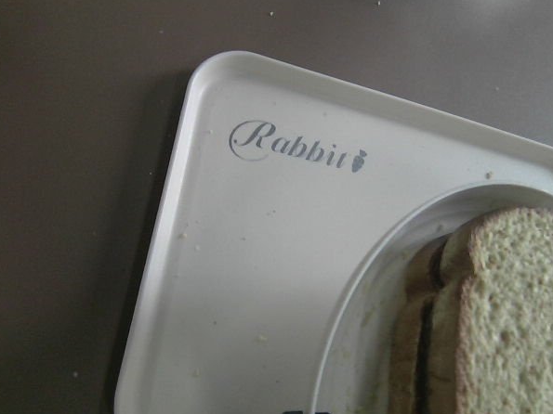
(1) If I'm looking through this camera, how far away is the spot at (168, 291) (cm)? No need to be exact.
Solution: 22 cm
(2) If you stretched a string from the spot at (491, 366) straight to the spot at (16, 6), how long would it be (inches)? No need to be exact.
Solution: 11 in
